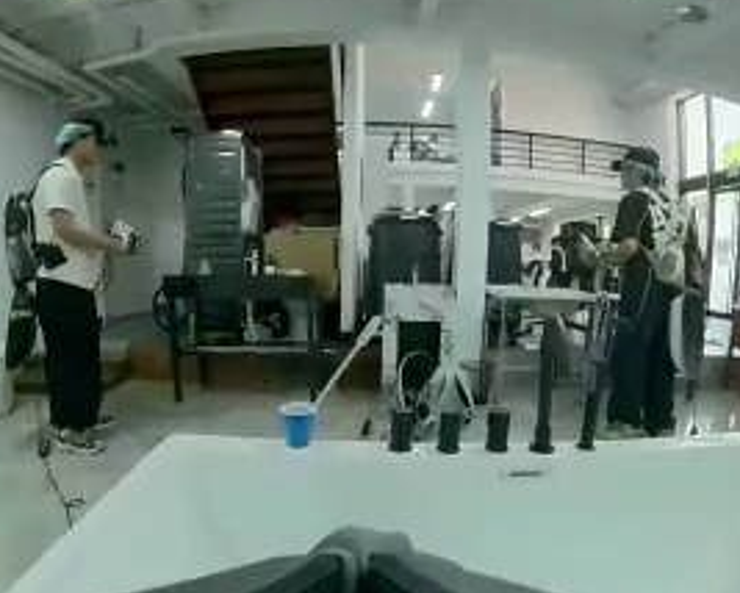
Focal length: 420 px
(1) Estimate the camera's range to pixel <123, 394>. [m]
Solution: It's roughly 2.64 m from the lens.
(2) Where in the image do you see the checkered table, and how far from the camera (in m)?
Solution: This image doesn't seem to have a checkered table in it.
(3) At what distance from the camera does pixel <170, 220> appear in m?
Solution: 4.74 m from the camera.
